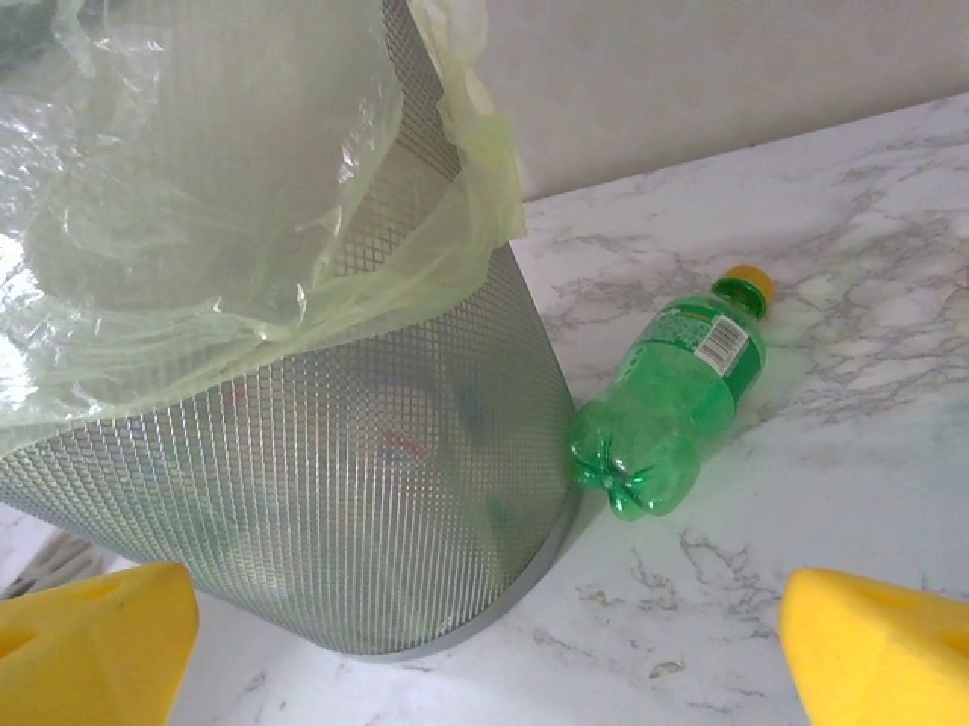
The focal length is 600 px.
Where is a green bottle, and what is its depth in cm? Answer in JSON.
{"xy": [641, 439], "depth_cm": 26.1}
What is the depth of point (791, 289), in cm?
35.5
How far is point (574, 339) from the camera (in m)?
0.41
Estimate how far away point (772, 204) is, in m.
0.41
